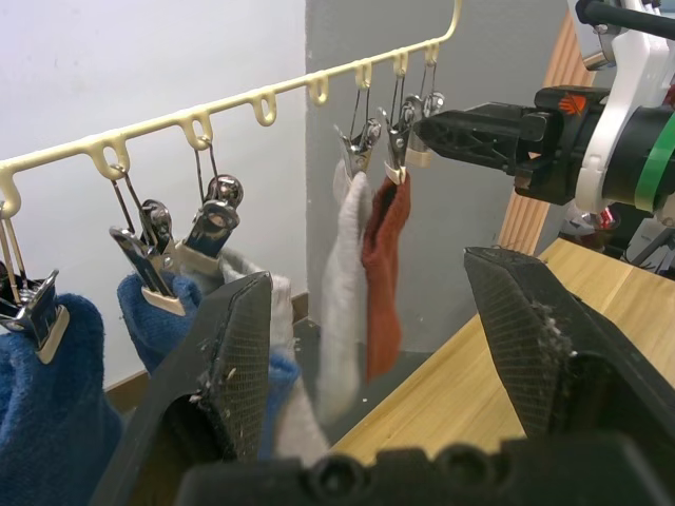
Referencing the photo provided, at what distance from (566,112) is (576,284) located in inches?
15.94

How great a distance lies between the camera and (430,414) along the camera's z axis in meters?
0.377

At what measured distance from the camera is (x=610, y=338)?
65mm

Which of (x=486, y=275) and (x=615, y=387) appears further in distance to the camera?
(x=486, y=275)

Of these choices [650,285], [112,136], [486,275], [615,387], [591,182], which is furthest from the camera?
[650,285]

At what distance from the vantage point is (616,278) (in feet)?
1.813

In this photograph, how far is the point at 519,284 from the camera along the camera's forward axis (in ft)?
0.253

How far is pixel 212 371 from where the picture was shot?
0.214 feet

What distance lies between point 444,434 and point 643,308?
12.84 inches

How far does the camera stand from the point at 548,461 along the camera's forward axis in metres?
0.053

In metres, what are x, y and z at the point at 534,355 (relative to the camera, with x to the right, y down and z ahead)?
(0.033, 0.018, 0.071)

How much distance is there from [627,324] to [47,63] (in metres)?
0.925

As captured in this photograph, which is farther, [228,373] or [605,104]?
[605,104]

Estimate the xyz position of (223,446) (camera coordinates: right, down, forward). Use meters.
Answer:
(-0.019, 0.031, 0.067)

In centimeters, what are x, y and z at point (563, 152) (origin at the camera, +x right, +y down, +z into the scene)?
(11.2, -5.0, 20.7)

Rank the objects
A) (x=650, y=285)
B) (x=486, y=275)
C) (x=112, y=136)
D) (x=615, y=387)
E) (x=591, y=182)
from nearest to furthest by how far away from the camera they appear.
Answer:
1. (x=615, y=387)
2. (x=486, y=275)
3. (x=112, y=136)
4. (x=591, y=182)
5. (x=650, y=285)

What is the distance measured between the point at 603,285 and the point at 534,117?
1.415ft

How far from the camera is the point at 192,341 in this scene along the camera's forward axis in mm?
73

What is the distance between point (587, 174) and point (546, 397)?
16.4cm

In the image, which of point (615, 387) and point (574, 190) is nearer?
point (615, 387)

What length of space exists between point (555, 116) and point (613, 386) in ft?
0.582

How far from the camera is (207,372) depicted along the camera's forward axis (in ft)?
0.214

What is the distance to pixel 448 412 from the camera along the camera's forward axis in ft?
1.251
